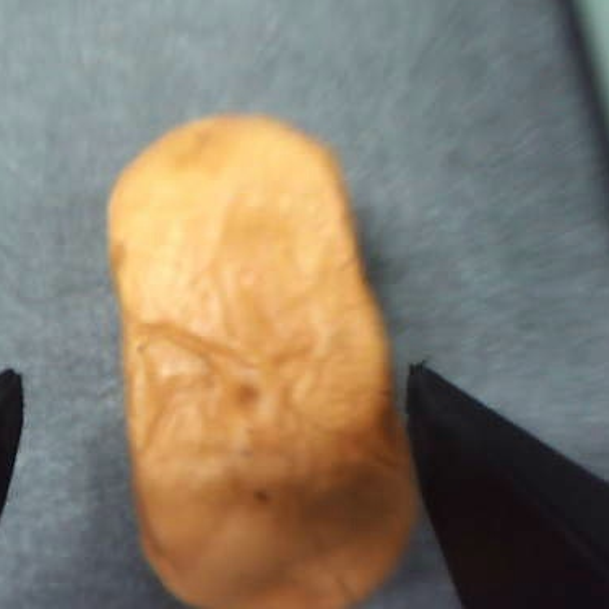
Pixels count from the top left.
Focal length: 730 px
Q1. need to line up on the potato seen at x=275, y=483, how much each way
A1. Right by 9 mm / down by 10 mm

